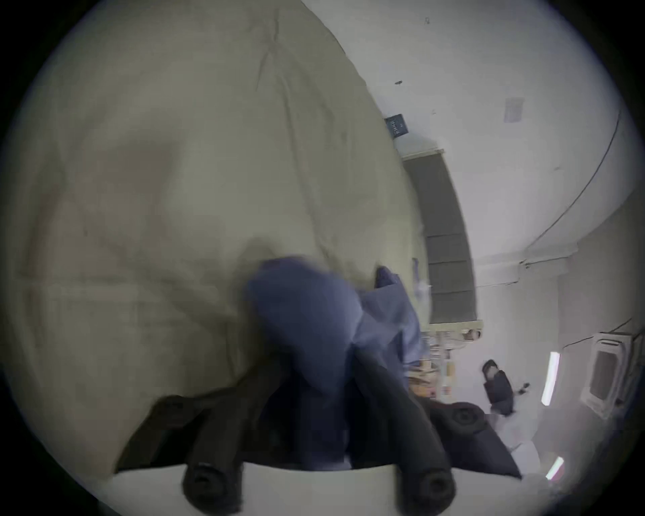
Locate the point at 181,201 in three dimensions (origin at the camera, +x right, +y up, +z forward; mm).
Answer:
(-56, 23, 60)

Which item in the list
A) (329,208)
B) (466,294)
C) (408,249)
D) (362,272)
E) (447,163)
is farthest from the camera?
(447,163)

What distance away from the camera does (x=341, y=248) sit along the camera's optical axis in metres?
0.18

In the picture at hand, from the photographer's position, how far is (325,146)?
0.17 meters

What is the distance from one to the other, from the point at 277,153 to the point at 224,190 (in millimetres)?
53

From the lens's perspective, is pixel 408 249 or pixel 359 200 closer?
pixel 359 200

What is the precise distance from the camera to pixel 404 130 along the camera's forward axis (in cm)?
101.1

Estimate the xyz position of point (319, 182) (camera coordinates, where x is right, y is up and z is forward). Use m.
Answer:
(-0.003, 0.065, 0.155)

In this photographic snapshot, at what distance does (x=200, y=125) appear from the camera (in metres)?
0.07

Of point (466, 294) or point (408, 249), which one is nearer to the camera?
point (408, 249)

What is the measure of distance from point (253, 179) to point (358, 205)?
0.535 feet

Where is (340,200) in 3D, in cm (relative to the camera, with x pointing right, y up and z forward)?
(1.8, 6.0, 18.7)

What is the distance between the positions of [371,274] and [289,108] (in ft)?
0.70

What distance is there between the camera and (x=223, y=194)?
0.08 m

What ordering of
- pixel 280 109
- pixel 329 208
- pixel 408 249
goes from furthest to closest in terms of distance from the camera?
pixel 408 249 > pixel 329 208 > pixel 280 109

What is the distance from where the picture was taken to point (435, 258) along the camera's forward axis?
924 mm

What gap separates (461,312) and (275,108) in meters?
1.10

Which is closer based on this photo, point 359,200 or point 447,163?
point 359,200

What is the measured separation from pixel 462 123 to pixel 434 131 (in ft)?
0.72

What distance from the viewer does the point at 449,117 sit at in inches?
32.10

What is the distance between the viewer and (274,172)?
4.30 inches

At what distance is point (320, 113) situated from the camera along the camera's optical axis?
17.4 cm

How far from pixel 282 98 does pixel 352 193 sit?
132 mm
